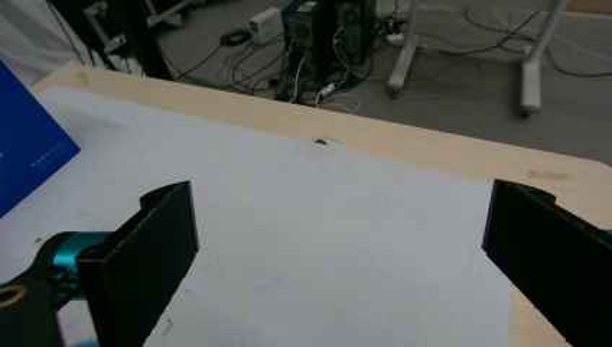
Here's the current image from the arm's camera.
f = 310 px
the spot at [552, 330] depth from viewpoint (mm):
261
range the spot at [188, 48] to the spot at [412, 166] (mm):
2142
closer to viewer the spot at [251, 286] vs the spot at [400, 44]:
spot at [251, 286]
how much farther the spot at [188, 48] is than the spot at [412, 166] (mm):
1742
the spot at [305, 80] observed depth (mm):
1607
measured distance the spot at [400, 44] to the spot at [305, 80] (mm):
618
the spot at [377, 135] distance to camera (mm):
447
